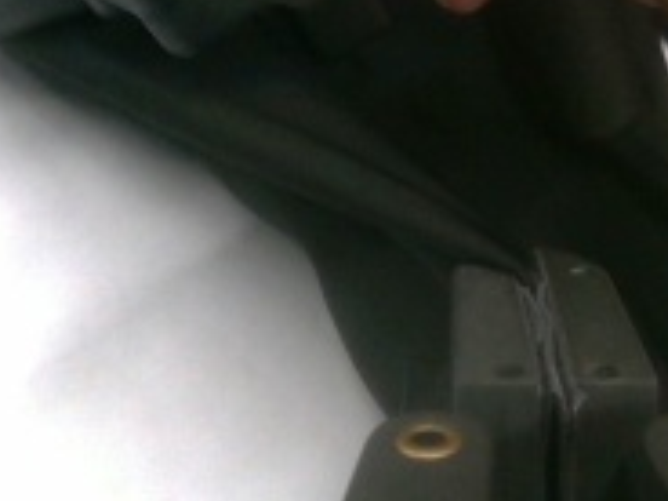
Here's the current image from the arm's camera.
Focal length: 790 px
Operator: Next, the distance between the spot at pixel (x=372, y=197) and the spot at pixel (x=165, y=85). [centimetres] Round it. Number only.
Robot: 5
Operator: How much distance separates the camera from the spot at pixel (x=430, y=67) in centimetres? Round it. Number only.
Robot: 19
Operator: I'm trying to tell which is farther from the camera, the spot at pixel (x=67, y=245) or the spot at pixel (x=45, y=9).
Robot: spot at pixel (x=67, y=245)
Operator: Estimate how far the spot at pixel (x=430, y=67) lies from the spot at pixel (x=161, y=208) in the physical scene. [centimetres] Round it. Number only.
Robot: 7
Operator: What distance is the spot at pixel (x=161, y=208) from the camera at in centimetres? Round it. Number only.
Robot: 16
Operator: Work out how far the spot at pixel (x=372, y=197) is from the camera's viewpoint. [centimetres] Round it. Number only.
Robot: 13
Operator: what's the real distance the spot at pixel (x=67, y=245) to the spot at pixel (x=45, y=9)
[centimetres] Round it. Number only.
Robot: 5
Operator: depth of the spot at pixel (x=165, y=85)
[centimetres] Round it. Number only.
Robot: 15
